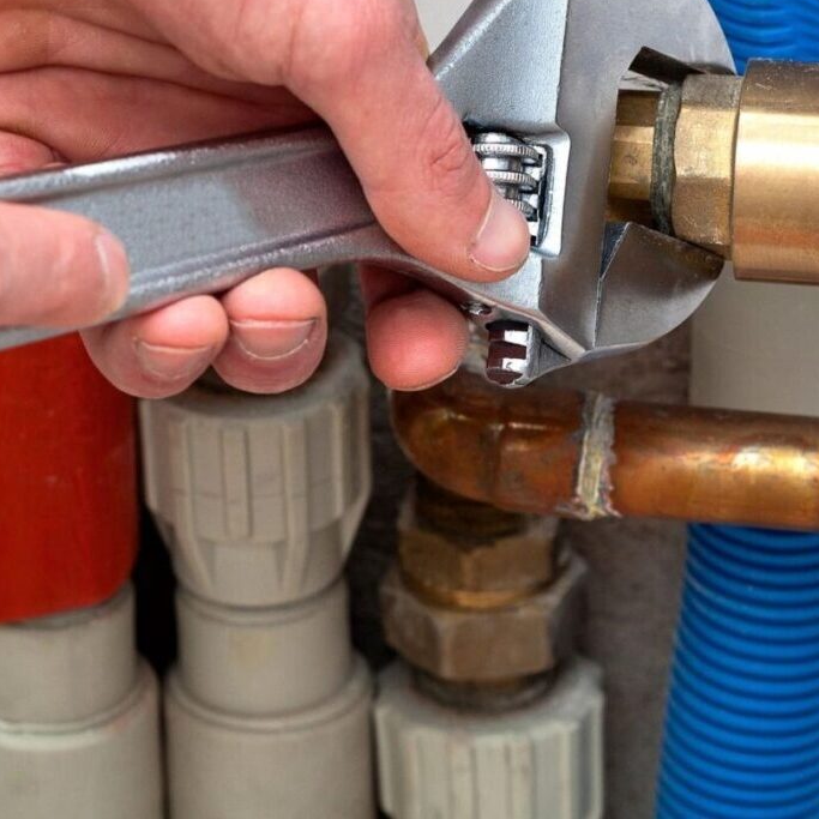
Depth to the plumbing pipe at pixel x=36, y=482, please.
545 mm
Guess how far the chrome wrench at pixel x=324, y=210 is from the lens.
437 mm
quick check: the gold colored fitting at pixel x=705, y=161 or the brass coupling at pixel x=479, y=601 closer to cam?
the gold colored fitting
I'd like to know the distance between the brass coupling at pixel x=479, y=601 and the brass nut at pixel x=486, y=630.
5 mm
distance from camera to the brass nut at pixel x=486, y=630?
553 mm
Nearer to camera: the surface at x=772, y=228, or the surface at x=808, y=554?
the surface at x=772, y=228
Let me know the depth of the surface at x=745, y=506.
500 mm
In this image, is the surface at x=431, y=98 over 1000 mm away from the camera?
no
